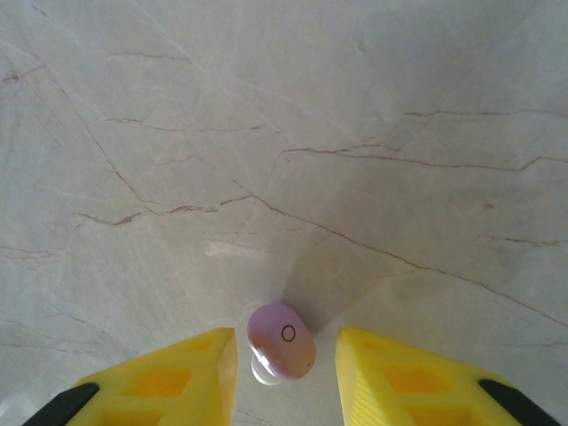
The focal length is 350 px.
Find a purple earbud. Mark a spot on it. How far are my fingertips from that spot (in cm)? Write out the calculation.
Where the fingertips would meet: at (285, 345), depth ≈ 9.3 cm
Purple earbud: at (280, 352), depth ≈ 9.3 cm
Forward = object depth − fingertip depth = 9.3 − 9.3 = 0.0 cm
Right of the fingertips ≈ -0.1 cm
Down from the fingertips ≈ 0.2 cm
Straight-line distance = √(forward² + right² + down²) = √(0.0² + (-0.1)² + 0.2²) = 0.2 cm
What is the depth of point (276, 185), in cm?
8.7
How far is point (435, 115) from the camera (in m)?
0.069
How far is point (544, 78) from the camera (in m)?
0.061
